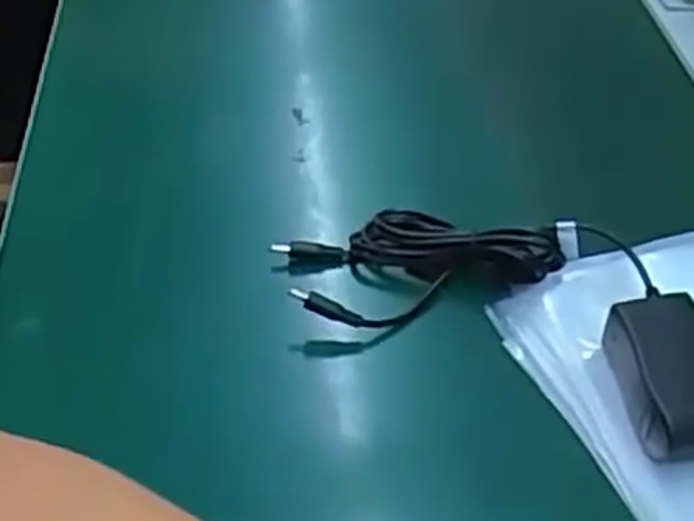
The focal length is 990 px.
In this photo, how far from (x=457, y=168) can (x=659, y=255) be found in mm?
563

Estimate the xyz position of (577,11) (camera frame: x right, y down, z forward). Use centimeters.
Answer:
(20.1, -21.7, 85.8)

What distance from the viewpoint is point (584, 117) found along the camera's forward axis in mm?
953

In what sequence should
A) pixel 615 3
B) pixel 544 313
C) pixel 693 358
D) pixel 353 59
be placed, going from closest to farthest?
pixel 693 358
pixel 544 313
pixel 615 3
pixel 353 59

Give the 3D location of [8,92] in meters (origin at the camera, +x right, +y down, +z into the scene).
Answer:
(-0.345, -0.171, 1.015)

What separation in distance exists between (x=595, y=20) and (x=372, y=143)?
258 millimetres

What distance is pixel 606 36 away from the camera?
0.874 meters

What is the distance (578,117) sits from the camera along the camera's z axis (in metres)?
0.953

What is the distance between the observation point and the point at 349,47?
92.1 cm

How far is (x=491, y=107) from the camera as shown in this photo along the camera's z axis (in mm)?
977

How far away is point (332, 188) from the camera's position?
1.055 m

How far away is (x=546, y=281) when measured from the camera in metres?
0.466

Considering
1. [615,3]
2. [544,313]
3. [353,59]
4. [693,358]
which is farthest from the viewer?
[353,59]

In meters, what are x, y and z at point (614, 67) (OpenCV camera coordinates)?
(0.245, -0.177, 0.899)

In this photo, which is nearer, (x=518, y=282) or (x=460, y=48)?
(x=518, y=282)

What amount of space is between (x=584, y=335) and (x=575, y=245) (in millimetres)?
52

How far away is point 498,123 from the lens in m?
0.992

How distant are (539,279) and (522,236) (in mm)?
24

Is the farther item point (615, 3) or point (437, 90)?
point (437, 90)

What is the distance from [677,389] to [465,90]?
2.010 feet

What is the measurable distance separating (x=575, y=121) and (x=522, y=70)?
0.076 meters

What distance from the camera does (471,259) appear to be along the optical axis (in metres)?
0.468
